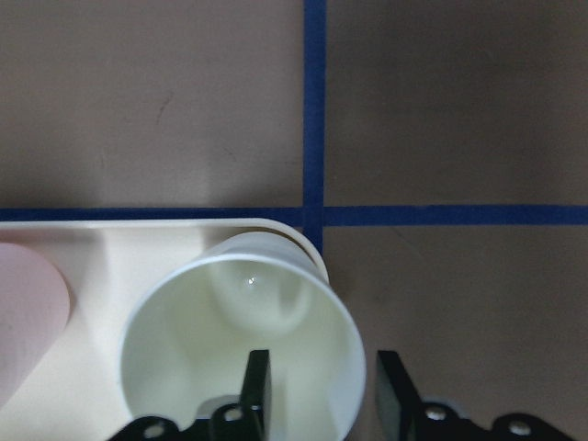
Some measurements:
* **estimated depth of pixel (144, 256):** 213 millimetres
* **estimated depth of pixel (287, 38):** 196 millimetres
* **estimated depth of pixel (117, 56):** 196 millimetres
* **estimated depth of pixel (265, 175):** 207 millimetres
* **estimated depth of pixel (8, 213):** 209 millimetres
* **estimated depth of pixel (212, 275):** 211 millimetres
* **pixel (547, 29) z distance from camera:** 196 millimetres
